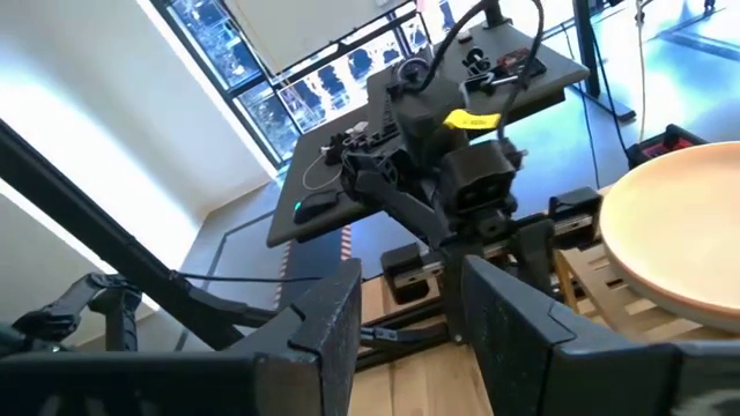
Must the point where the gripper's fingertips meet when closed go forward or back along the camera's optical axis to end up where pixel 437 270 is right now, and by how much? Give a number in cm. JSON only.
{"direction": "forward", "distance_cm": 19.7}

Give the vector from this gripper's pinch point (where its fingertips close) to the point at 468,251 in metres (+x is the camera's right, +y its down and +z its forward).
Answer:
(0.060, 0.014, 0.179)

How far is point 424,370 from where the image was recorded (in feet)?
1.795

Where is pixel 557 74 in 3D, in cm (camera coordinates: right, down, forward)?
(34.9, -26.0, 71.8)

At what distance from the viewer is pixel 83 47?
2887 mm

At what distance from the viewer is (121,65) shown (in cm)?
299.3

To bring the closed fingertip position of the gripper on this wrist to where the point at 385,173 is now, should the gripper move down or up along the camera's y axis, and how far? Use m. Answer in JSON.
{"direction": "up", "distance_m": 0.057}

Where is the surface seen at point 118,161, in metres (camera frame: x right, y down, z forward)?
(-2.196, -0.411, 3.158)

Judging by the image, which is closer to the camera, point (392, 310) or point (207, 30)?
point (392, 310)

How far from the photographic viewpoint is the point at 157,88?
3134mm

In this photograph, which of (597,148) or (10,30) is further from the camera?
(10,30)

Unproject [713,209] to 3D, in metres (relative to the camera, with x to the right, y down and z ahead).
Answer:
(0.299, 0.000, 0.329)

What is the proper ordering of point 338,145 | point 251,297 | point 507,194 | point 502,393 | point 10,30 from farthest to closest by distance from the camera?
point 10,30 → point 251,297 → point 338,145 → point 507,194 → point 502,393

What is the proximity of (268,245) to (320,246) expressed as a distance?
162.2cm

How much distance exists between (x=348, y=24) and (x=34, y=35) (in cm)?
236.3

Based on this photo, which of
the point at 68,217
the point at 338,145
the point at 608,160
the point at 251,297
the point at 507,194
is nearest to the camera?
the point at 507,194

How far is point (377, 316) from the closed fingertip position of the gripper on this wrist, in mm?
580

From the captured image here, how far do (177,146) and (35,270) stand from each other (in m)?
1.420

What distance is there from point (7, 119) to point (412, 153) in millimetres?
3383

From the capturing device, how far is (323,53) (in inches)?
124.69

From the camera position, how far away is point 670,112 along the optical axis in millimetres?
1973

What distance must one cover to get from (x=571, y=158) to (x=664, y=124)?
46.8cm

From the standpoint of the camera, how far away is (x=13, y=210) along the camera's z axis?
2.435m

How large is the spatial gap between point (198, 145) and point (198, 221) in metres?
0.786

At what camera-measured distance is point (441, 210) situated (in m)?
0.316

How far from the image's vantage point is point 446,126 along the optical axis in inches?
12.22

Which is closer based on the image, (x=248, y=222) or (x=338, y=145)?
(x=338, y=145)
